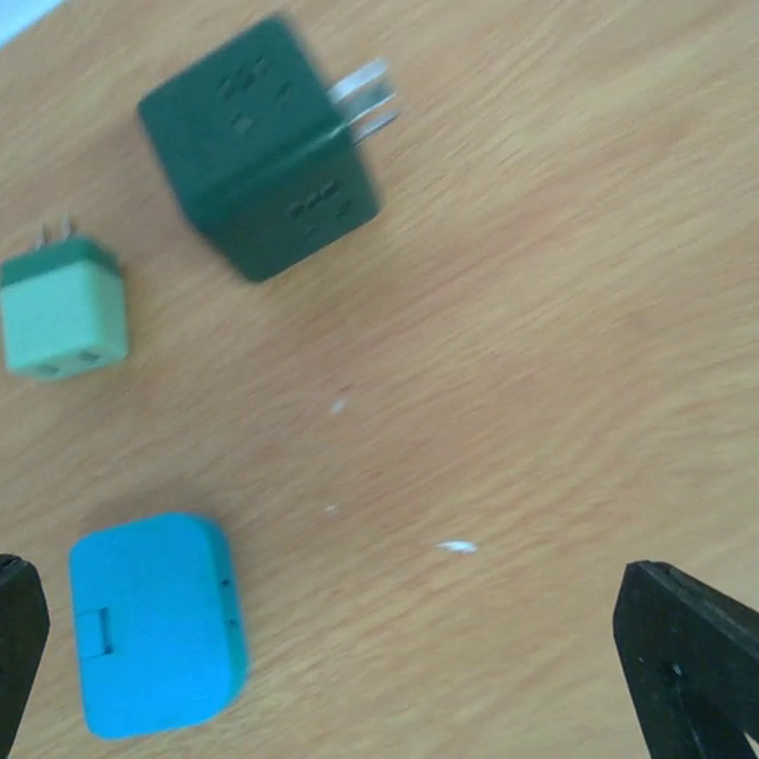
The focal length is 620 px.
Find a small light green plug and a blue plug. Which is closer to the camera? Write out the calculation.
Small light green plug: pixel (60, 312), depth ≈ 22.4 cm
Blue plug: pixel (155, 625), depth ≈ 19.4 cm
Comparison: 19.4 < 22.4
Answer: blue plug
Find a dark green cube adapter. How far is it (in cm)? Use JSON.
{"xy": [261, 151], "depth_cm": 17.8}
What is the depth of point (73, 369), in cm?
23.8
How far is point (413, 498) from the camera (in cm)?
20.1
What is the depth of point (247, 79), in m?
0.185
